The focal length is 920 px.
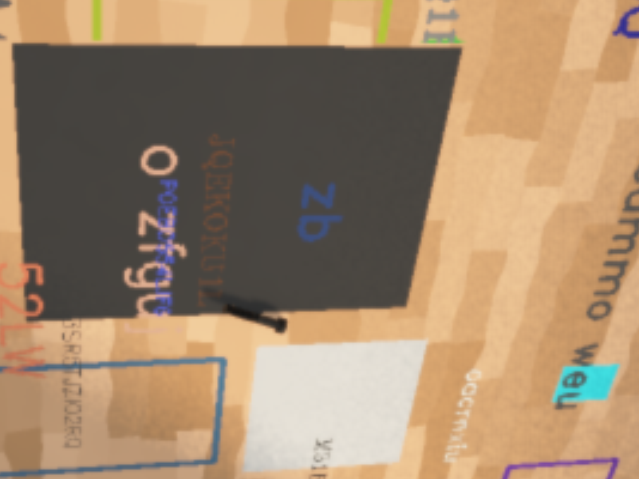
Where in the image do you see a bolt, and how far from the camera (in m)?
[257,319], 0.264 m

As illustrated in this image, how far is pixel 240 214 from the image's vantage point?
248 millimetres

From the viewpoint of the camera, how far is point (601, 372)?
1.034 ft

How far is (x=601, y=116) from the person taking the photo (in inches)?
10.27

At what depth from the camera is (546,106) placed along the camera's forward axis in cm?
25.5

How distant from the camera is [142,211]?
0.24 m
